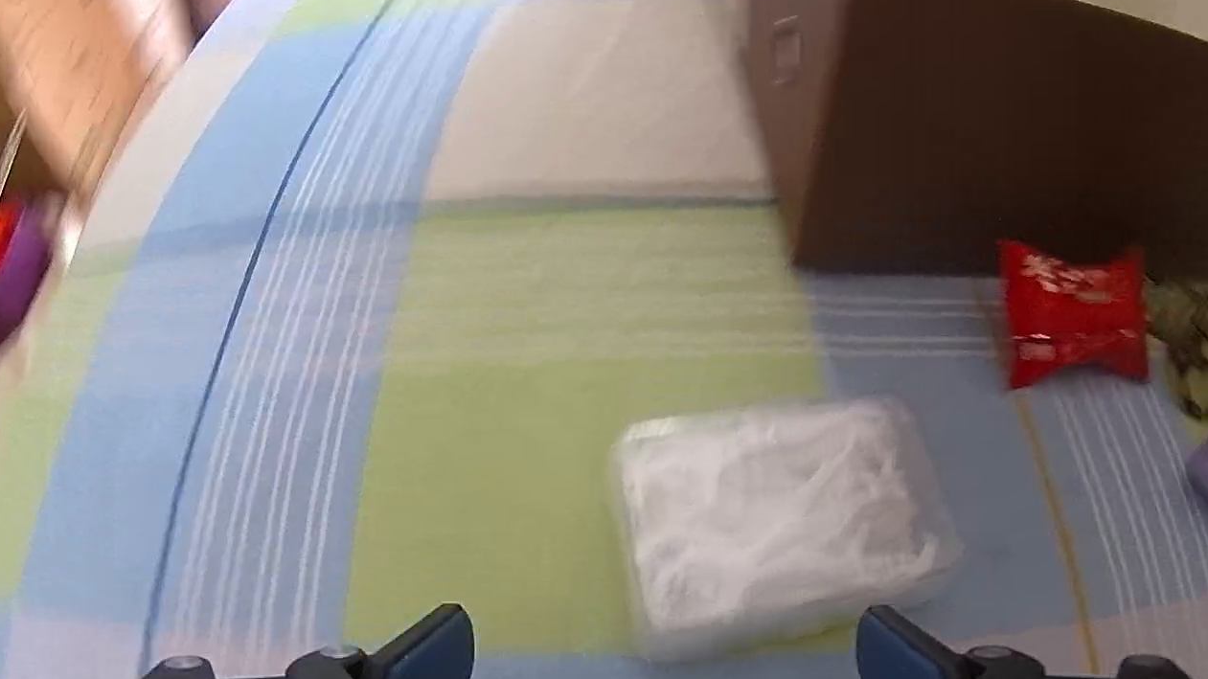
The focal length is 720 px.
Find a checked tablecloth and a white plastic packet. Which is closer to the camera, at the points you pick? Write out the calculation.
Checked tablecloth: at (510, 330), depth ~ 23.2 cm
White plastic packet: at (781, 521), depth ~ 17.8 cm
Compare the depths: 17.8 < 23.2
Answer: white plastic packet
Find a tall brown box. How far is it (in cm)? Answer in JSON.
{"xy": [1062, 149], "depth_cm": 18.9}
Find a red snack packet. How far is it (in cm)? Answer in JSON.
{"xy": [1072, 309], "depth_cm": 21.3}
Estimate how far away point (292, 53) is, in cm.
32.4
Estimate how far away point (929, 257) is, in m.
0.239
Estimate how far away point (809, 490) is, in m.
0.182
